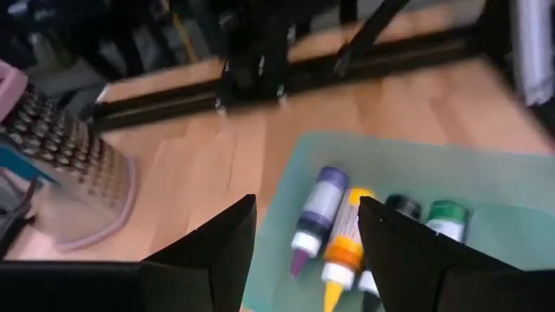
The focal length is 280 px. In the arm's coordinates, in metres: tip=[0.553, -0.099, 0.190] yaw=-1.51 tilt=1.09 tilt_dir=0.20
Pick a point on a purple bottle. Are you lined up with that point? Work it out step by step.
Purple bottle: at (319, 208)
Spot straight below the gripper: below the picture
Offset right in the picture ≈ -0.010 m
Offset up in the picture ≈ 0.092 m
Picture right, in the arm's axes = (cos(yaw), sin(yaw)) = (cos(-1.51), sin(-1.51)) = (0.061, -0.998)
Picture up, in the arm's axes = (-sin(yaw), cos(yaw)) = (0.998, 0.061)
Move = offset right × picture right + offset up × picture up = -0.010 × (0.061, -0.998) + 0.092 × (0.998, 0.061) = (0.091, 0.016) m
Goal = tip + move = (0.553, -0.099) + (0.091, 0.016) = (0.644, -0.083) m
Length of the move = √(0.091² + 0.016²) = 0.092 m
Lined up (within 0.02 m)? 0.092 ≥ 0.02, so no
